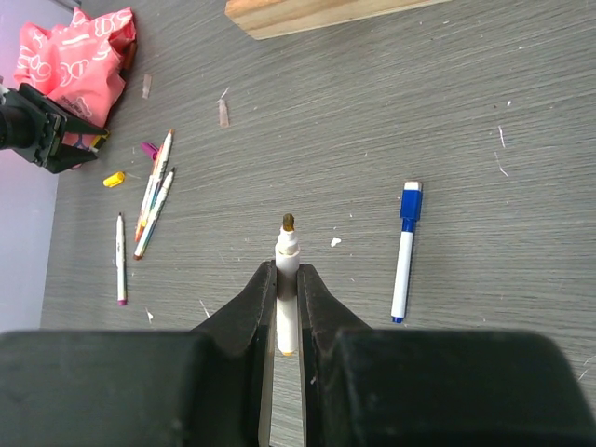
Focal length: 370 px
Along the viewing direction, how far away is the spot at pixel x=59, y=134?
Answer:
around 50 centimeters
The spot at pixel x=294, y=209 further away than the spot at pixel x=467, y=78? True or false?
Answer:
true
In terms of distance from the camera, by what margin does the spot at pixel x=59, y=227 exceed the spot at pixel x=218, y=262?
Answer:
around 24 centimeters
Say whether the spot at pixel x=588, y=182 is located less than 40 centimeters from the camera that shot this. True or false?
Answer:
true
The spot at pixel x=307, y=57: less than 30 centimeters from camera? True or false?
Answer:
false
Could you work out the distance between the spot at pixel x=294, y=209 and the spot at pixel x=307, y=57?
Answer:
around 16 centimeters
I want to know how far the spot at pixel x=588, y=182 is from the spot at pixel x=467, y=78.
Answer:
around 11 centimeters
